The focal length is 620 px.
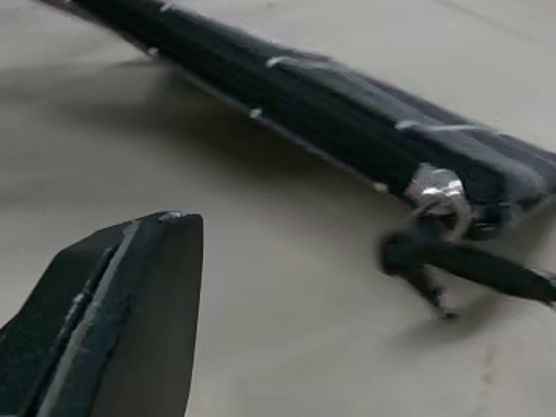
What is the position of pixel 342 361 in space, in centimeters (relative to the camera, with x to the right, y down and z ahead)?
(1.6, 3.8, 15.6)

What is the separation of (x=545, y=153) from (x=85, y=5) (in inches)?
6.14

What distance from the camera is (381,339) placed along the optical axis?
0.16 metres

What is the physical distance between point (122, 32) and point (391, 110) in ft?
0.31

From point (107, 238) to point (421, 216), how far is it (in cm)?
9.1

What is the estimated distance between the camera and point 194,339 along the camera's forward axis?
0.10m

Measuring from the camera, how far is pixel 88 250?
0.257 ft

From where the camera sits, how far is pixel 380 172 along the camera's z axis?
163 mm

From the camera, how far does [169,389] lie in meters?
0.08

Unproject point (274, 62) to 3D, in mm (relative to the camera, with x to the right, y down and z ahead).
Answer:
(-1, -44, 187)

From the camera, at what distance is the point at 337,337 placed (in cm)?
16.1

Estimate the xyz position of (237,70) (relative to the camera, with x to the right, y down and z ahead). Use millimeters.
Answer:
(-12, -42, 190)

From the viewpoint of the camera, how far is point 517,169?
0.516ft

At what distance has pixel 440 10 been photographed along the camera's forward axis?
36.8 centimetres

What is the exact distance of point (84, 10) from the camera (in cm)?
20.6

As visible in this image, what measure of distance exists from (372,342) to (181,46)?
4.28 inches

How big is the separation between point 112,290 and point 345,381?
9.3 centimetres
